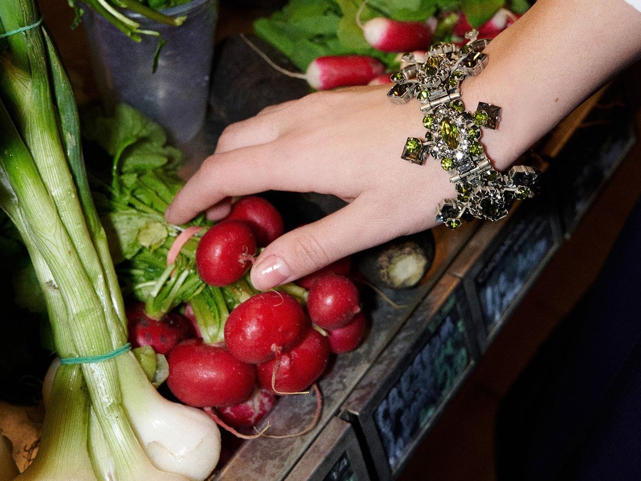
Would the red radish at (209, 375) be more than 14 inches from the camera in this shot? Write 1 for yes and 0 for no.
1

Tell me how far into the scene the rhinestone bracelet sits, measured from the camera. Tell me briefly.
Roughly 23.1 inches.

How far is the bunch of radish at (254, 326) from where the picture was taken? Answer in a sentence.
The camera is 24.5 inches from the bunch of radish at (254, 326).

Judging by depth only, is the surface at (422, 32) nearer to the viewer than the surface at (404, 120)? Write 1 for yes and 0 for no.
0

If I drew a straight line from the rhinestone bracelet at (458, 134) to the bunch of radish at (254, 326), how long would it be? Tell me briefly.
Just about 5.7 inches.

Is the surface at (206, 116) at less than 20 inches from the camera? Write 1 for yes and 0 for no.
0

Is distance camera to the surface at (45, 301) smaller than 60 inches? Write 1 for yes and 0 for no.
1

